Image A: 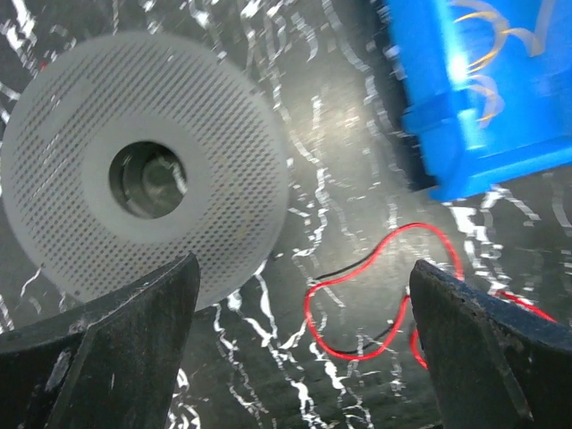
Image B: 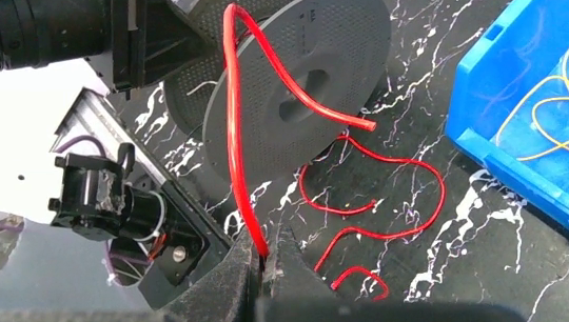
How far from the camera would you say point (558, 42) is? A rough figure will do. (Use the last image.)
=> 363 mm
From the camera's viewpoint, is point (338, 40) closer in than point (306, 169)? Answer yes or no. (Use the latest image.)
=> yes
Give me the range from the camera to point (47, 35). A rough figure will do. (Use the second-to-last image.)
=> 329 mm
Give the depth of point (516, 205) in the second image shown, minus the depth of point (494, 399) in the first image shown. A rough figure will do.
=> 291 mm
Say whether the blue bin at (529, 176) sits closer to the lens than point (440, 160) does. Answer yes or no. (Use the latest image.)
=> yes
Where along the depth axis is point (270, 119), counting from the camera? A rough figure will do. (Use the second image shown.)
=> 382 mm
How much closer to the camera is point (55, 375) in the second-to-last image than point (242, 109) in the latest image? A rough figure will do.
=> 289 mm
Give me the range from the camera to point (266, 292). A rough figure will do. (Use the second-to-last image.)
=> 348 mm
